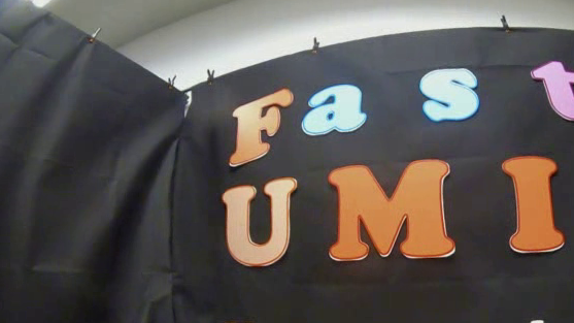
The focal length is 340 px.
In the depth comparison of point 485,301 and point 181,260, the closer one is point 485,301.
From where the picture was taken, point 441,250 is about 0.751 m away.
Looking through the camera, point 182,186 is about 1.235 m away.
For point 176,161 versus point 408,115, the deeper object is point 176,161.
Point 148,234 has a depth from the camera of 1.074 m.
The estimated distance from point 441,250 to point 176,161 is 1.029 m.
